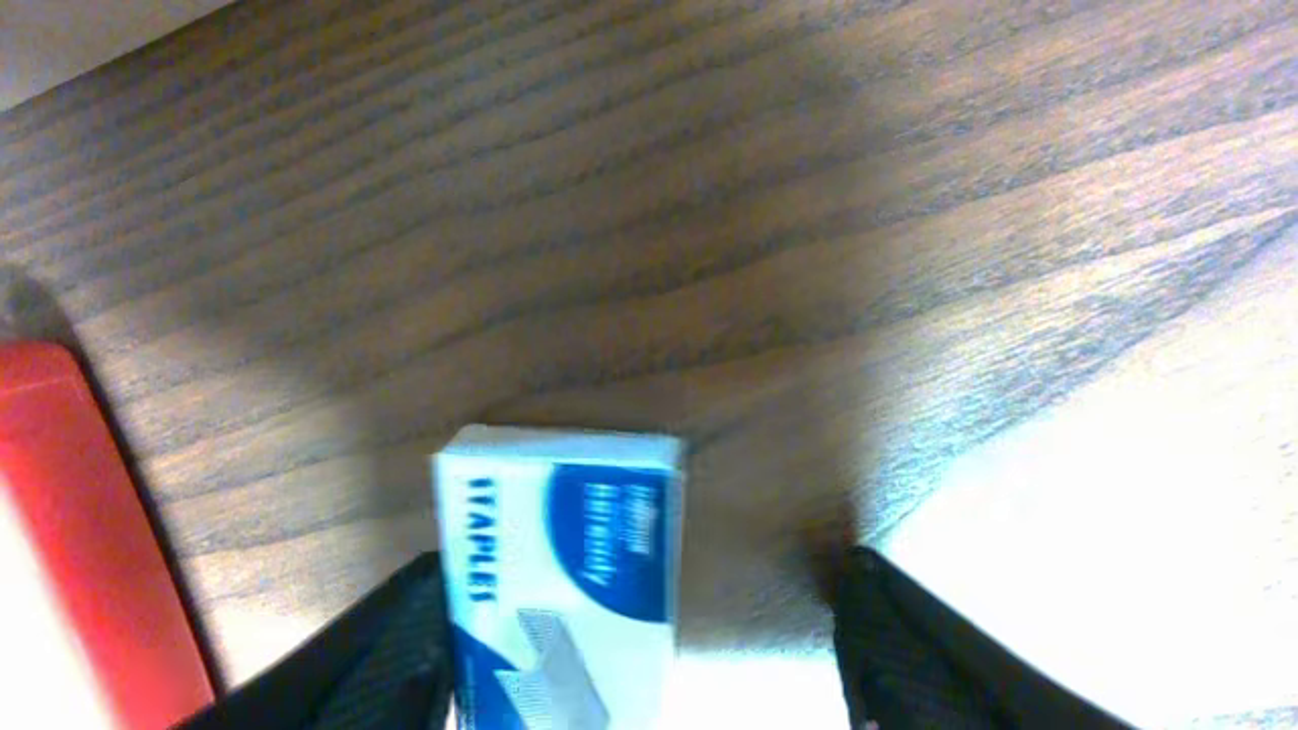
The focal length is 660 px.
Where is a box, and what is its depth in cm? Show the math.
Location: (556, 497)
Endpoints: (445, 577), (676, 577)
Span in pixels = 676 - 445 = 231 px
True span: about 2.8 cm
Distance = focal length * true span / span in pixels = 660 * 2.8 / 231 = 8.0 cm
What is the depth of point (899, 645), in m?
0.07
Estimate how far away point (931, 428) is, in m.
0.09
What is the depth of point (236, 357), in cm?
9.6
